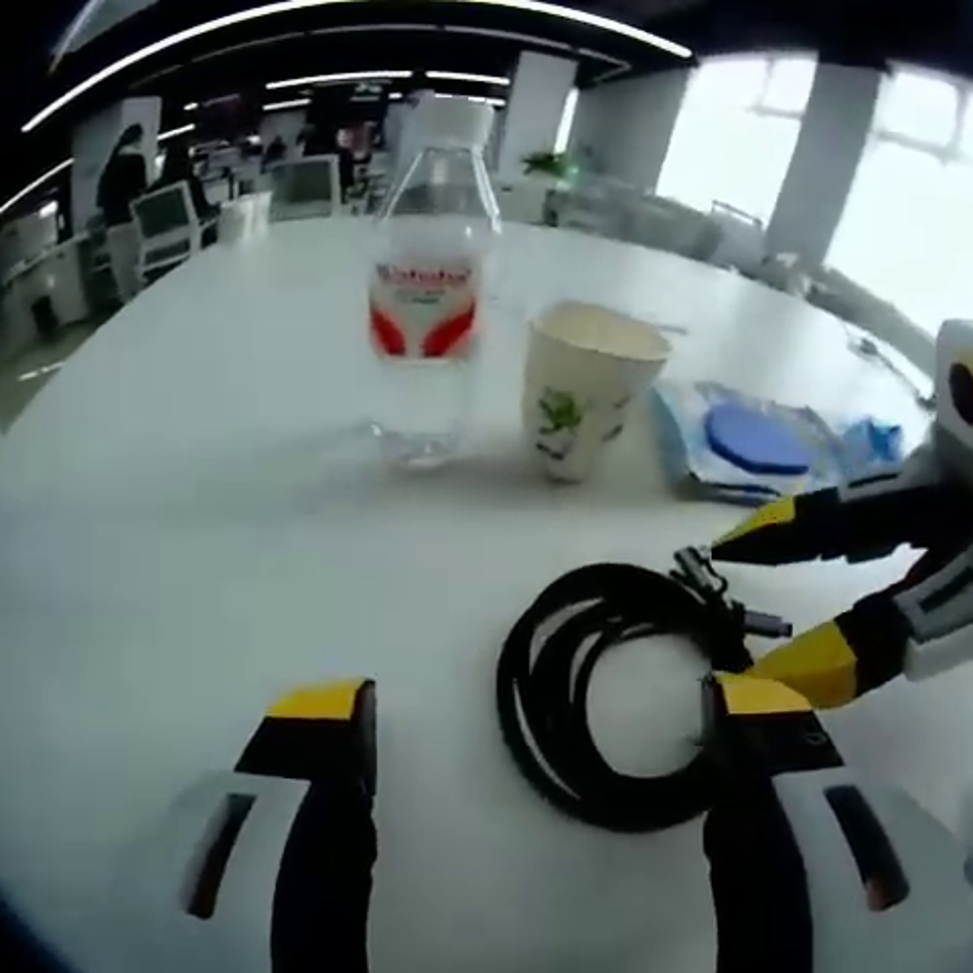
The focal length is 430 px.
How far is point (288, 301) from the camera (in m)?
0.361
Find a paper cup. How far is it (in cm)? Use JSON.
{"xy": [594, 359], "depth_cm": 17.5}
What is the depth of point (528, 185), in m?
2.412
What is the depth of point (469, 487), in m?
0.216
